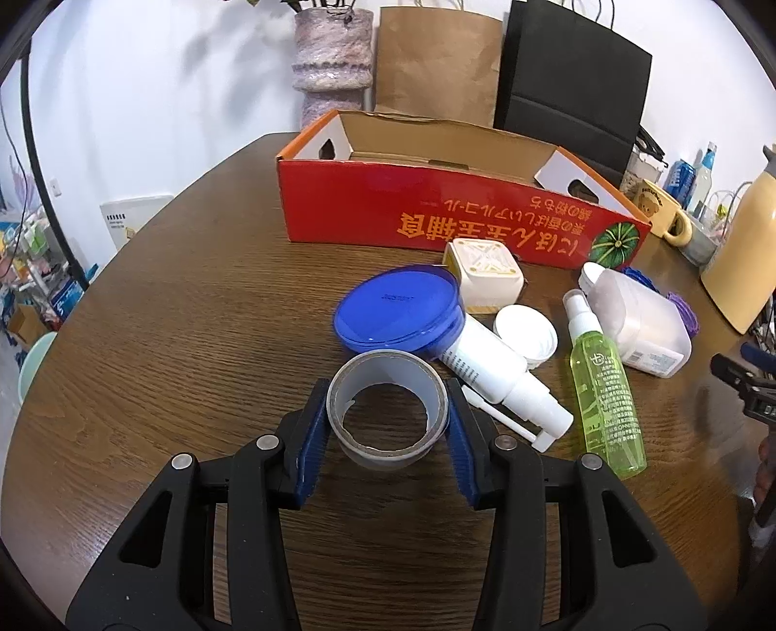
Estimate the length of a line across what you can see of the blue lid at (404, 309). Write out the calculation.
Actual span ~ 6.5 cm
Edge pixels: (339, 304), (464, 314)
Apparent span = sqrt((464 - 339)**2 + (314 - 304)**2) = 125 px
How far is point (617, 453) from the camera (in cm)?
9.6
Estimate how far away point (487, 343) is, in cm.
13.6
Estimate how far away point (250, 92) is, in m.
0.440
